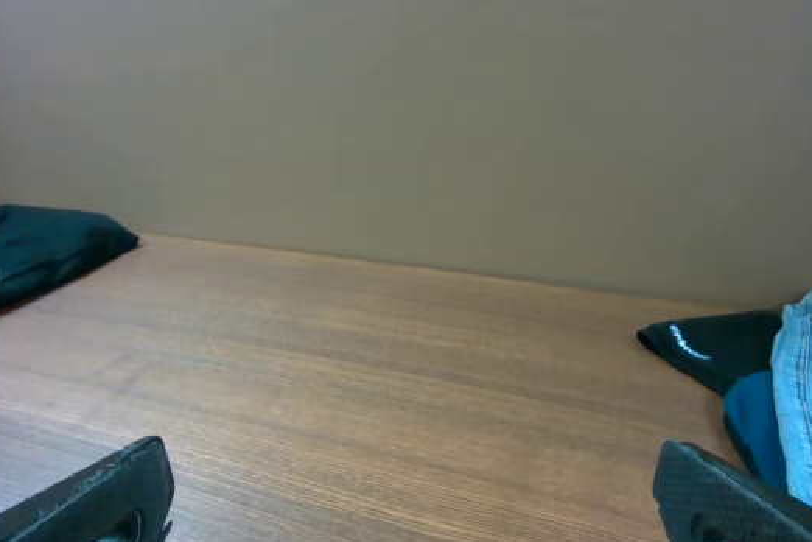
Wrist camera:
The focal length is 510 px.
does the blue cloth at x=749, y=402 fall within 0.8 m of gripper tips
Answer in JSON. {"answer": true}
